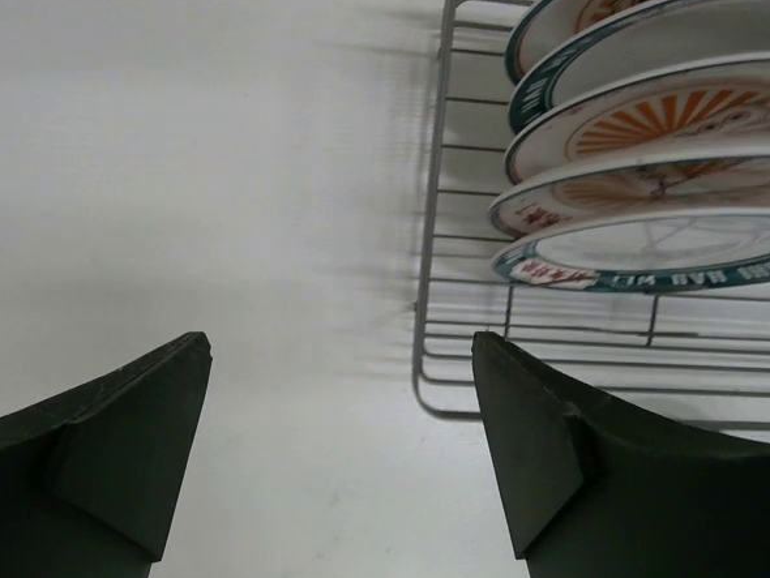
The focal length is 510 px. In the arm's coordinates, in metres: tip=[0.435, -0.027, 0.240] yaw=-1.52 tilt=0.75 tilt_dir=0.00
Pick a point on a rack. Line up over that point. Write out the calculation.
Rack: pixel (683, 354)
Where the gripper would land: (333, 265)
Gap right in the image ≈ 0.275 m
Gap up in the image ≈ -0.073 m
Image right, in the arm's axes = (cos(yaw), sin(yaw)) = (cos(-1.52), sin(-1.52)) = (0.051, -0.999)
Image up, in the arm's axes = (-sin(yaw), cos(yaw)) = (0.999, 0.051)
Move = gap right × image right + gap up × image up = 0.275 × (0.051, -0.999) + (-0.073) × (0.999, 0.051) = (-0.059, -0.278) m
Goal = tip + move = (0.435, -0.027) + (-0.059, -0.278) = (0.376, -0.305) m
Distance to move = √((-0.059)² + (-0.278)²) = 0.284 m
Already lined up (within 0.02 m)? 0.284 ≥ 0.02, so no
